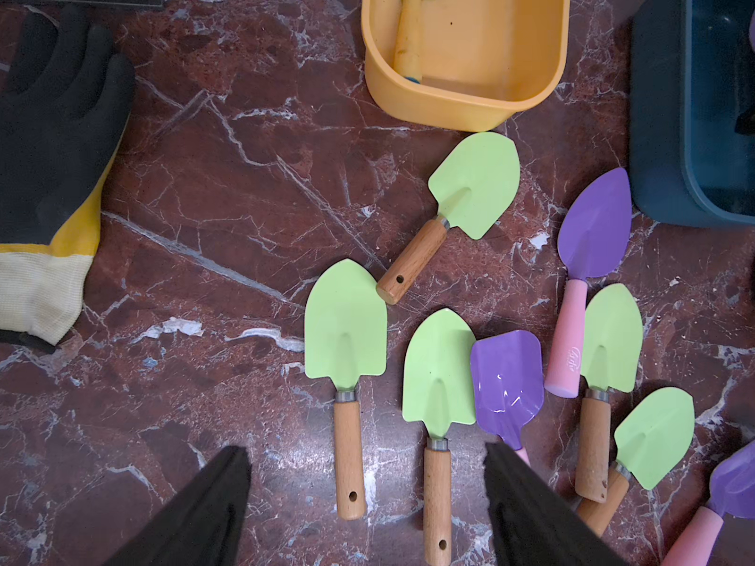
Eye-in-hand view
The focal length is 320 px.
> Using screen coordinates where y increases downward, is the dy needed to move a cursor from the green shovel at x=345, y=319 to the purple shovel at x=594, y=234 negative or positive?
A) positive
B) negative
B
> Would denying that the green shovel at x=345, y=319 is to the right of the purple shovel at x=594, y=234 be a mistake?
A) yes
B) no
B
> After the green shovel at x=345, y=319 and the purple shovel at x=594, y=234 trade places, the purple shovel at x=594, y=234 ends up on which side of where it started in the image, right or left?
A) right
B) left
B
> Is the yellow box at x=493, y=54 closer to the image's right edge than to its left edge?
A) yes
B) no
A
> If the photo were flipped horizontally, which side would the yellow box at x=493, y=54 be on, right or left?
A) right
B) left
B
